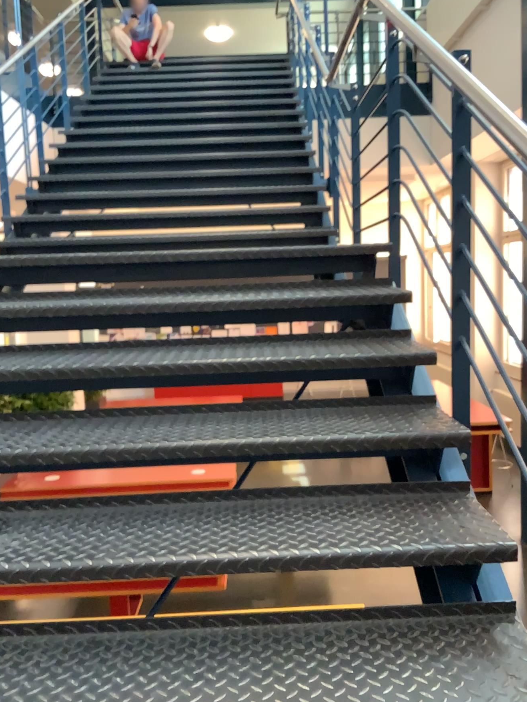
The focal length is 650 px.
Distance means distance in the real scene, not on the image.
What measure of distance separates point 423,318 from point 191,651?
1.45 metres

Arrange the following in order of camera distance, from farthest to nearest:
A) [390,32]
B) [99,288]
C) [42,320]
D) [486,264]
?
[390,32] → [99,288] → [42,320] → [486,264]

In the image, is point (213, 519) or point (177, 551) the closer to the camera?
point (177, 551)

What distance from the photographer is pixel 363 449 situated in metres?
1.71

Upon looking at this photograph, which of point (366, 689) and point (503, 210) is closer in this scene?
point (366, 689)

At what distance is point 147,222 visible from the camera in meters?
4.23

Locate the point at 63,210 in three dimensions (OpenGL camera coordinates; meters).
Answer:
(-1.36, 0.96, -4.39)

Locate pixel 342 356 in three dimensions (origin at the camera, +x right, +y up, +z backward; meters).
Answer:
(0.25, -0.02, -2.07)

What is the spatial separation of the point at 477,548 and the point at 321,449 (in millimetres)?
465

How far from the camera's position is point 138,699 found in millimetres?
1170

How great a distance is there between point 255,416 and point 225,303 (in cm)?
73

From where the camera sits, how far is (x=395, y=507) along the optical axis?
1.57 meters

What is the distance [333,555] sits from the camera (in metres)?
1.37

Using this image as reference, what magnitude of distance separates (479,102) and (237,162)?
3805 mm

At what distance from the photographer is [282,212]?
4273mm

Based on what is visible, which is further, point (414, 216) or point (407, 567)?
point (414, 216)

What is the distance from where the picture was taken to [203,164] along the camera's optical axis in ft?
16.1

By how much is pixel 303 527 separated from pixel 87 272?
1471 millimetres

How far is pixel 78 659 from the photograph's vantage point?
129 cm

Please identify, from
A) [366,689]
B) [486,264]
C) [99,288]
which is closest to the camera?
[366,689]

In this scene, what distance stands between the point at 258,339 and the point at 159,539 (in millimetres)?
923

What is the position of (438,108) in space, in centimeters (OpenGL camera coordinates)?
(56, 79, -208)

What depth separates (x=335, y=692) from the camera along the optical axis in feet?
3.82
